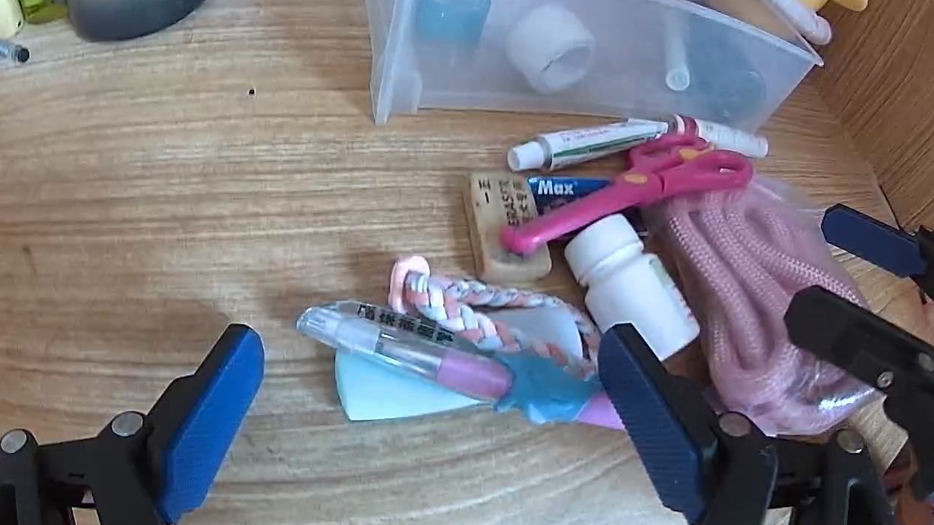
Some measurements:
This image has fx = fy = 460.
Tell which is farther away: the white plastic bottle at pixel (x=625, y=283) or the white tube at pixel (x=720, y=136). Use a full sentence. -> Comparing the white plastic bottle at pixel (x=625, y=283) with the white tube at pixel (x=720, y=136), the object at greater depth is the white tube.
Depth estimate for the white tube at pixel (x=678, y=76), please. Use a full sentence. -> The depth of the white tube at pixel (x=678, y=76) is 192 mm.
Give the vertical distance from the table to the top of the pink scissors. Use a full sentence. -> Measured up from the table, the highest point of the pink scissors is at 32 mm.
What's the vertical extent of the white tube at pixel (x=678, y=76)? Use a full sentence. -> In this pose, the height of the white tube at pixel (x=678, y=76) is 65 mm.
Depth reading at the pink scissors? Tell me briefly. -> The pink scissors are at a depth of 176 mm.
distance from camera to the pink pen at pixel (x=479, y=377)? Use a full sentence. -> The depth of the pink pen at pixel (x=479, y=377) is 106 mm.
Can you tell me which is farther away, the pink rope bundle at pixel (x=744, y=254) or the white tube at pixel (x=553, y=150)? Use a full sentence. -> Between the white tube at pixel (x=553, y=150) and the pink rope bundle at pixel (x=744, y=254), the one that lies farther from the camera is the white tube.
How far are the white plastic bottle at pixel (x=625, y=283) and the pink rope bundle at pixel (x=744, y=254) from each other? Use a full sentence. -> Measured in 3D, the distance from the white plastic bottle at pixel (x=625, y=283) to the pink rope bundle at pixel (x=744, y=254) is 53 mm.
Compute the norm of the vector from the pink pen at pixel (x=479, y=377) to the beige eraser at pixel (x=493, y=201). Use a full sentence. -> The 3D distance between the pink pen at pixel (x=479, y=377) and the beige eraser at pixel (x=493, y=201) comes to 67 mm.
